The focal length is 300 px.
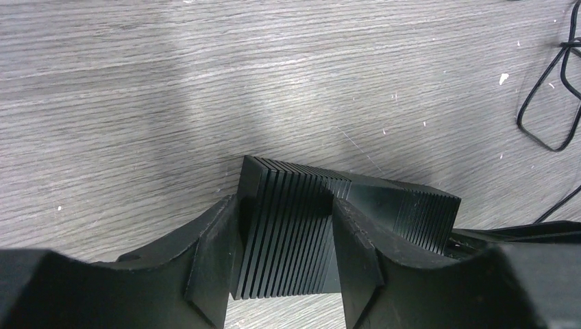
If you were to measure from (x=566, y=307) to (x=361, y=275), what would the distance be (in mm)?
60

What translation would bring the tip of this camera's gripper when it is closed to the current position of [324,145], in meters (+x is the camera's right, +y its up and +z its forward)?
(0.022, 0.030, 0.022)

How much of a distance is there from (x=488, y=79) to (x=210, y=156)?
20.5 centimetres

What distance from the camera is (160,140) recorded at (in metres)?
0.14

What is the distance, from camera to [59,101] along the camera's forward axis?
4.64 inches

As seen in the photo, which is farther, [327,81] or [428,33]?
[428,33]

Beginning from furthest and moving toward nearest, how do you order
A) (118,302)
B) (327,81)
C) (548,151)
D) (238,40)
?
(548,151) > (327,81) > (238,40) > (118,302)

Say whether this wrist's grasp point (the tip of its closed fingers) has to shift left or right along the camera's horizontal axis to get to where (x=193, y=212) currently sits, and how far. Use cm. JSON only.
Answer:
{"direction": "left", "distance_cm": 4.6}

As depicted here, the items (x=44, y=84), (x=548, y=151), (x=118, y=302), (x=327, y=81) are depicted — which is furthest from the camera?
(x=548, y=151)

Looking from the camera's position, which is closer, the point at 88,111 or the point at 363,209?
the point at 88,111

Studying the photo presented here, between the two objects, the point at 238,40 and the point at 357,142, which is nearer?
the point at 238,40

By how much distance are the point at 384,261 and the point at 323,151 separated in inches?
4.25

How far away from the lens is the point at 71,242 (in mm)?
130

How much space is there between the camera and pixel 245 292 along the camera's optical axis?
139mm

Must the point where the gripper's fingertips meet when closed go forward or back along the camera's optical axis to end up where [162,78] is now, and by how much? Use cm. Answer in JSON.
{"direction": "back", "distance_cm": 1.9}

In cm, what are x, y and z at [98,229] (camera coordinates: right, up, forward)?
(-8.7, -2.9, 13.4)

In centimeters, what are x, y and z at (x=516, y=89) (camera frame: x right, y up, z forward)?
(17.8, 6.1, 23.0)

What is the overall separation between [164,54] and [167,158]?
0.153 feet

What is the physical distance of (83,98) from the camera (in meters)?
0.12

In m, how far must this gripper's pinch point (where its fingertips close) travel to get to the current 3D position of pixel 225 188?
0.03

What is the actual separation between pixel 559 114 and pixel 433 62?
16.5 centimetres

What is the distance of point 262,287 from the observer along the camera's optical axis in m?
0.14

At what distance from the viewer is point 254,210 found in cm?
13.3

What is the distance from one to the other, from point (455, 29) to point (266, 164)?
15.8 cm

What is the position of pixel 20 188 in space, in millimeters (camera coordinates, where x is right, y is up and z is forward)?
(-110, -9, 119)

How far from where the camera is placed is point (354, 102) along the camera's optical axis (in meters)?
0.17

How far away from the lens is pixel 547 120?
0.841 feet
